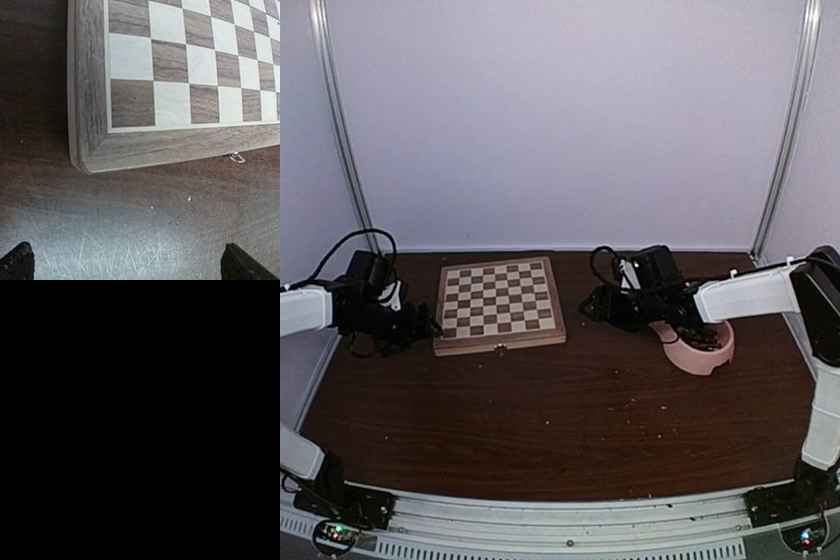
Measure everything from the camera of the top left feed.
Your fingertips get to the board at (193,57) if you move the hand 4.8 cm to the right, 6.4 cm up and 12.2 cm forward.
